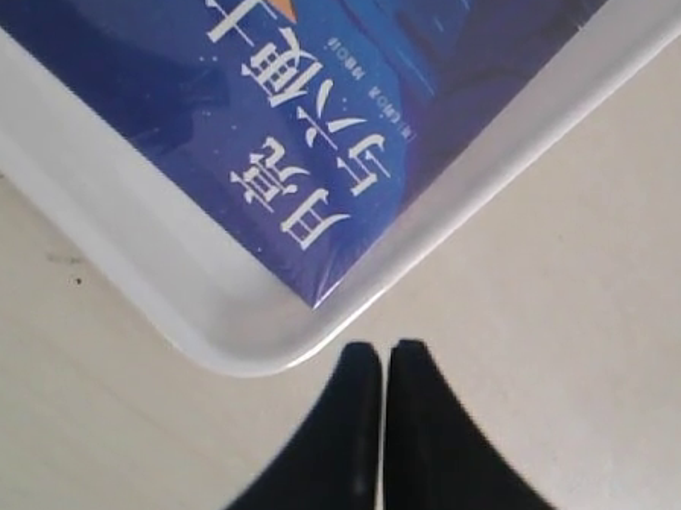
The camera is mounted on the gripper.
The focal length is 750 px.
Operator: Estimate the real-world distance between the surface at <587, 2> and the blue book at <367, 49>. (Unit: millimetres) Leave out the unit.
Robot: 82
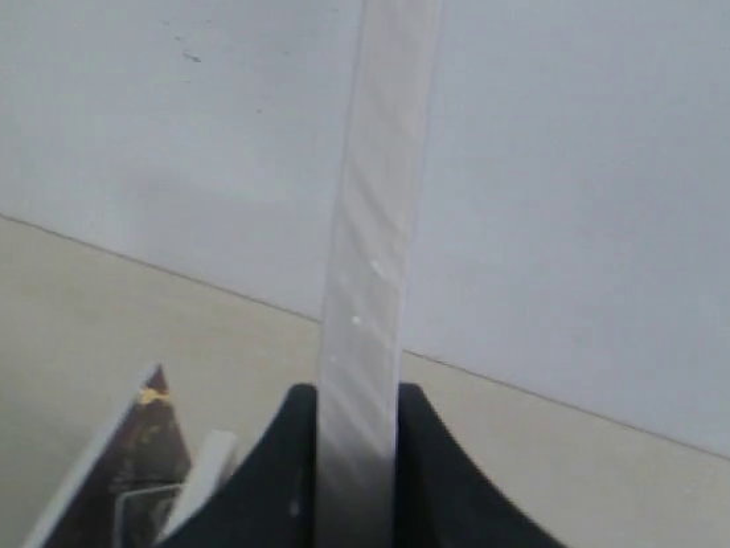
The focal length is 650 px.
Operator: Estimate the real-world distance between the thin book at <381, 204> and the surface at <15, 373>. (Unit: millimetres) Leave out the unit.
Robot: 763
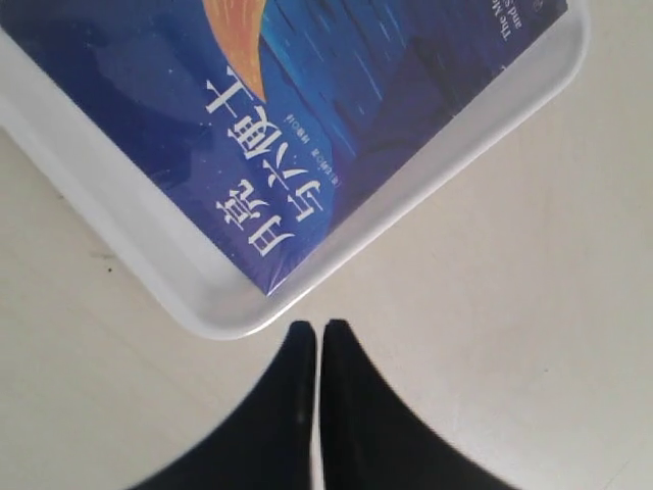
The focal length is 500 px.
Operator: Estimate the real-world distance between the blue book at <305, 113> and the tray at <209, 306>. (Unit: millimetres) Leave out the unit.
Robot: 97
